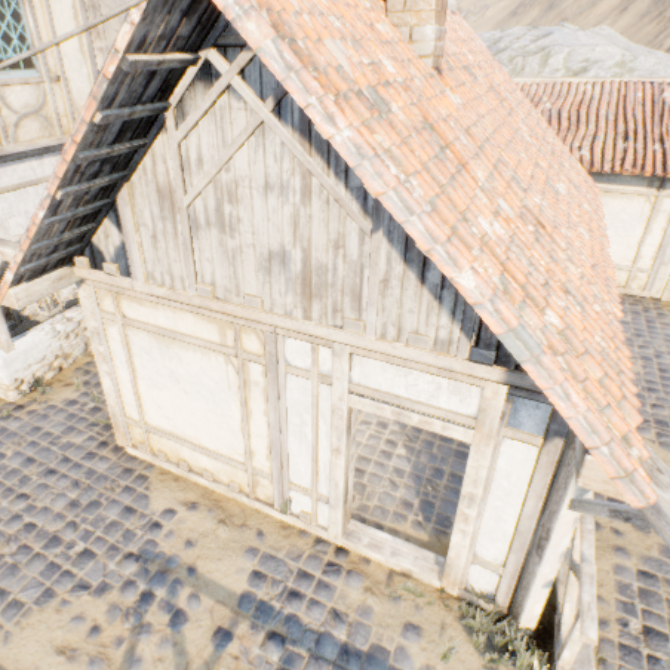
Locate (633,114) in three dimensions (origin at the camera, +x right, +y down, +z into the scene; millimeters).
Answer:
(6882, -5169, 11408)

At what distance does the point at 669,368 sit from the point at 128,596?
32.2ft

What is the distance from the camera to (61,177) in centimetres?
365

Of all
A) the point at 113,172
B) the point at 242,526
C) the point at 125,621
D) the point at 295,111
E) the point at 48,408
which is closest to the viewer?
the point at 295,111

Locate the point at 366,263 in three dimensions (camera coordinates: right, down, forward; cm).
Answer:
(24, -60, 391)

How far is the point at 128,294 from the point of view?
17.7 feet

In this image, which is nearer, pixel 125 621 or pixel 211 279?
pixel 211 279

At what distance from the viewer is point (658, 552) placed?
6250 millimetres

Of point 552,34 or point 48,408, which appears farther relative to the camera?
point 552,34

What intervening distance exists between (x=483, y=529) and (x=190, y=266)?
13.0 feet

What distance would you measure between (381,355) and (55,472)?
5.42 meters

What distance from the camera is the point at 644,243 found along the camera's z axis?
453 inches

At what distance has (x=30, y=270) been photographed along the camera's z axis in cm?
469

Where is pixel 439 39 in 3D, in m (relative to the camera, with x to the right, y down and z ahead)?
(1.06, -3.07, 4.84)

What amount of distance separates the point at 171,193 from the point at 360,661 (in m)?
5.00

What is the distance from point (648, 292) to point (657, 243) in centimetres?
120

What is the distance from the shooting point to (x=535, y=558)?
4773mm

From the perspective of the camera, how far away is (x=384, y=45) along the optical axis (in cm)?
405

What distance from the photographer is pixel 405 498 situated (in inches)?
264

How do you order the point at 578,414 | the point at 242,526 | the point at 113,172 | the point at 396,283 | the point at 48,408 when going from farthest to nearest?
the point at 48,408 → the point at 242,526 → the point at 113,172 → the point at 396,283 → the point at 578,414

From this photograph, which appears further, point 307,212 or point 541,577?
point 541,577

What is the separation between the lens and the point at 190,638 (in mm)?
5049

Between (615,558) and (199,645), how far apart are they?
4.89 m
